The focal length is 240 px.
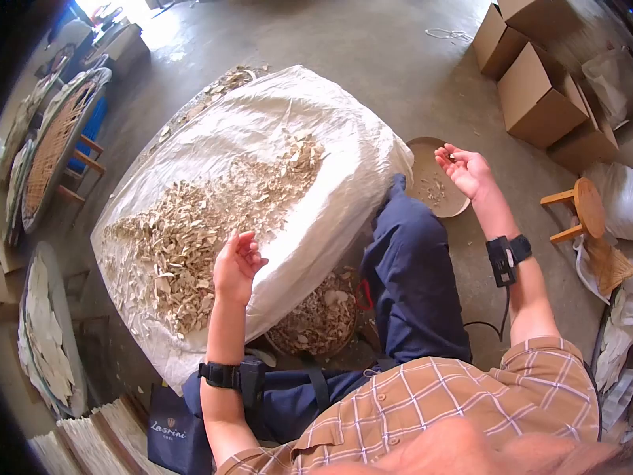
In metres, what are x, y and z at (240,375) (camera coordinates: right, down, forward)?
(-0.114, 0.192, 0.295)

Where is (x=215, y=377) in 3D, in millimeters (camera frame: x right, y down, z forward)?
(-150, 193, 283)

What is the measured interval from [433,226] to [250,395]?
0.360 metres

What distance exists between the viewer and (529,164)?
2.431ft

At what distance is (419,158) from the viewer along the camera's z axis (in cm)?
76.5

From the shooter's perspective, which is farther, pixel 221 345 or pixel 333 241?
pixel 333 241

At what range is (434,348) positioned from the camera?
1.152 feet

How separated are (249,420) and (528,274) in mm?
470

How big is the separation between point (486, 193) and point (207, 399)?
1.717 ft

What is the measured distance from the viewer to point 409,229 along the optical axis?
332mm

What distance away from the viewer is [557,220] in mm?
696

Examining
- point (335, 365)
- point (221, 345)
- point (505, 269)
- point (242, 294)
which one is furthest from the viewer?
point (335, 365)

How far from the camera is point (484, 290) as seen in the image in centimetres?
70.5

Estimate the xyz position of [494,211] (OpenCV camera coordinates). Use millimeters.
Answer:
(266, -44, 296)

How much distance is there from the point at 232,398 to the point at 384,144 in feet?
1.763

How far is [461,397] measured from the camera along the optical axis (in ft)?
0.585

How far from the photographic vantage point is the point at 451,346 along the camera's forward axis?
333 millimetres

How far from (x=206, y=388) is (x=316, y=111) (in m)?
0.579

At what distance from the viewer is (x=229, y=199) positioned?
50.6 cm

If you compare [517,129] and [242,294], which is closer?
[242,294]

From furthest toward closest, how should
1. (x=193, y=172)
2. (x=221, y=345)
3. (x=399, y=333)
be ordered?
(x=193, y=172)
(x=399, y=333)
(x=221, y=345)

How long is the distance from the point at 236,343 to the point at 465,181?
1.444 ft

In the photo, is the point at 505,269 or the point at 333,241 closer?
the point at 505,269
